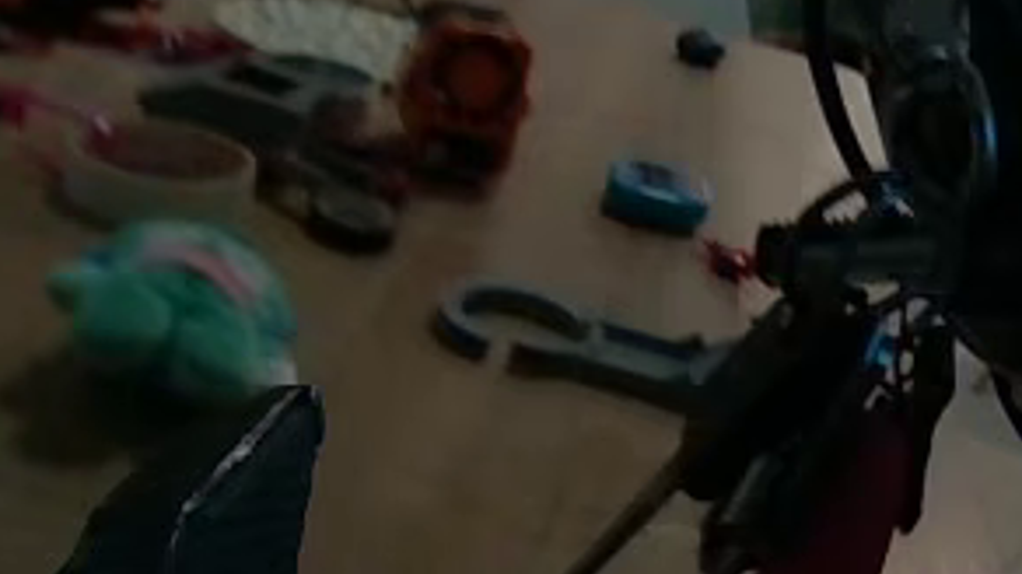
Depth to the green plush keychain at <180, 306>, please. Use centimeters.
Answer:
44.3 centimeters
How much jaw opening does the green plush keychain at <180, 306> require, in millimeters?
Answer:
76 millimeters
